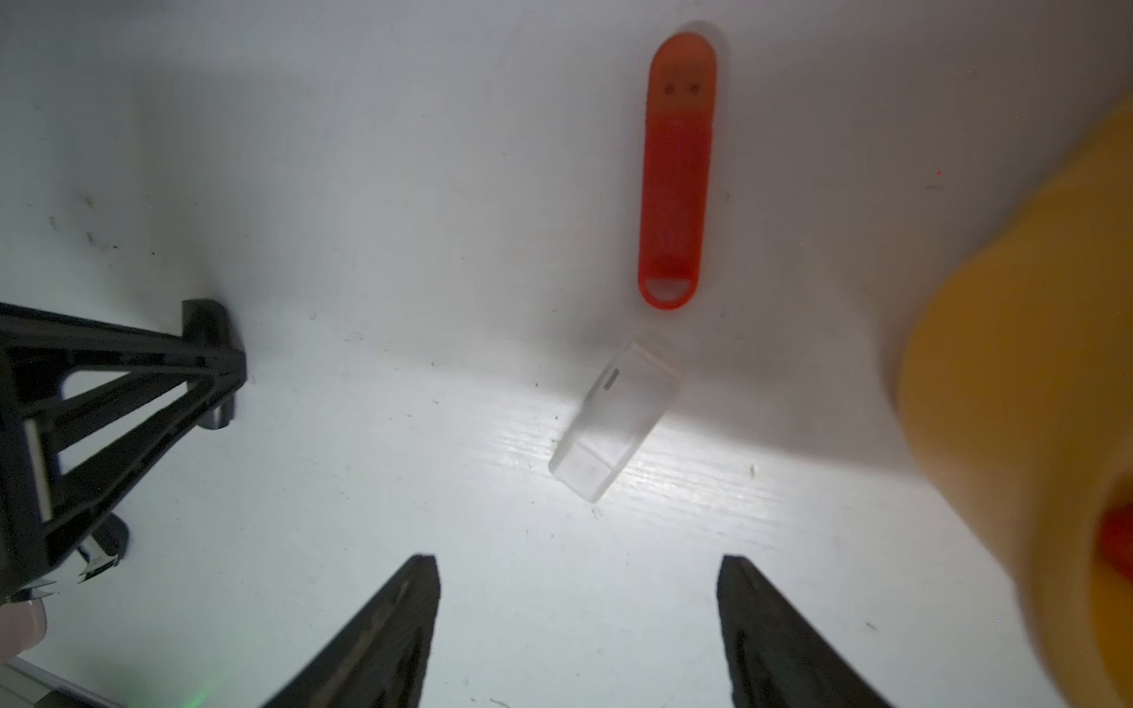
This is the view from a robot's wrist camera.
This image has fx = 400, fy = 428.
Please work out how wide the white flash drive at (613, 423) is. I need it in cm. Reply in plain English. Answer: About 2.3 centimeters, judging by the image.
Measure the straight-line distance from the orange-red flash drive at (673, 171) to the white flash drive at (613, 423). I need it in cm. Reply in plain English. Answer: It's about 7.1 centimeters.
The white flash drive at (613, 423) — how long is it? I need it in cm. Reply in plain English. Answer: Approximately 5.8 centimeters.
